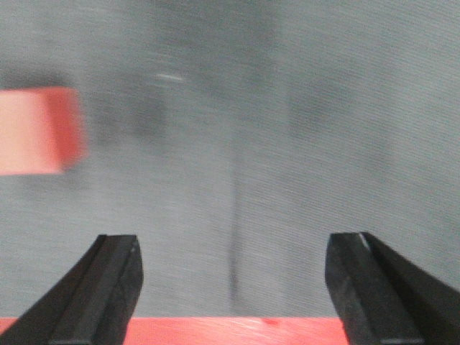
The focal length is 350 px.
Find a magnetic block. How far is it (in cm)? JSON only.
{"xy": [39, 131], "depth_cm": 14.8}
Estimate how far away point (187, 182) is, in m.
0.192
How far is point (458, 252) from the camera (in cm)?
20.1
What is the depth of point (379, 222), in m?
0.197
